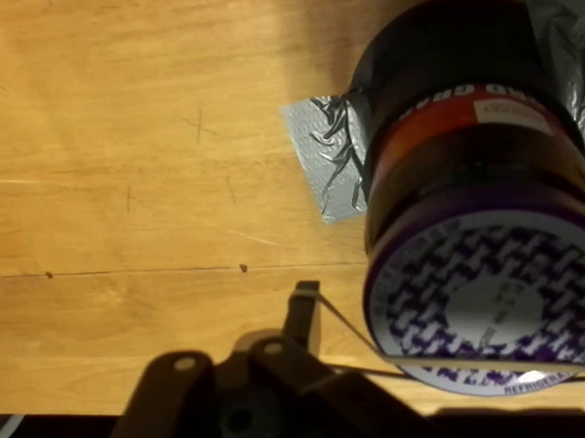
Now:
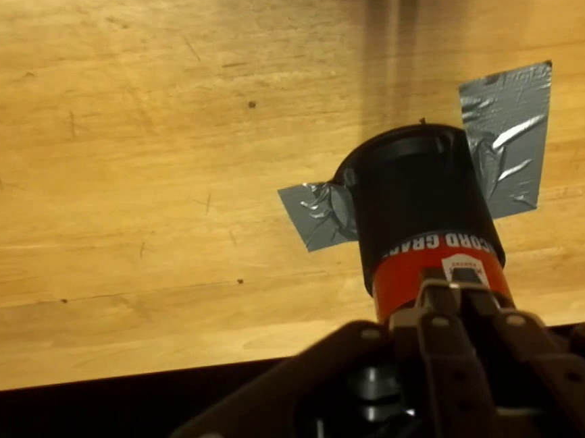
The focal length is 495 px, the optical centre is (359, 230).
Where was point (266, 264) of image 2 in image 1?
[274, 240]
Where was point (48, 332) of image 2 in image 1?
[34, 324]
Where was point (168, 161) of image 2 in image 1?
[152, 50]
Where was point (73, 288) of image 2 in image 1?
[58, 255]
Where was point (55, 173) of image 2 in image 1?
[34, 63]
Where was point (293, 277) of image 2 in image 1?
[309, 268]
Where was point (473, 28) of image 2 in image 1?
out of view
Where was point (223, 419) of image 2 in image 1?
on the gripper
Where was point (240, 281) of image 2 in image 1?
[243, 269]
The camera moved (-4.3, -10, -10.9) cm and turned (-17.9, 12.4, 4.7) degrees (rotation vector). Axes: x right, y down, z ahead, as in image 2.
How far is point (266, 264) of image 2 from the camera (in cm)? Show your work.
Match in image 1: (274, 240)
Lens distortion: small
Without the rotation = (274, 240) rotated by (17.9, -12.4, -4.7) degrees = (145, 89)
Parallax in y = 89 − 264 = -175 px
Pixels from centre = 89 − 230 = -141 px
Depth = (focal length × move down − pixels from centre × move ahead) / parallax = (495 × (-10) − (-141) × (-10.9)) / (-175) = (-4950 − 1536.9) / (-175) = -6486.9 / (-175) = 37.1 cm
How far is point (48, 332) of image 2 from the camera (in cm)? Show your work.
Match in image 1: (34, 324)
Lens distortion: small
Without the rotation = (34, 324) rotated by (17.9, -12.4, -4.7) degrees = (-134, 206)
Parallax in x = -134 − 48 = -182 px
Pixels from centre = -134 − 359 = -493 px
Depth = (focal length × move right − pixels from centre × move ahead) / parallax = (495 × (-4.3) − (-493) × (-10.9)) / (-182) = (-2128.5 − 5373.7) / (-182) = -7502.2 / (-182) = 41.2 cm
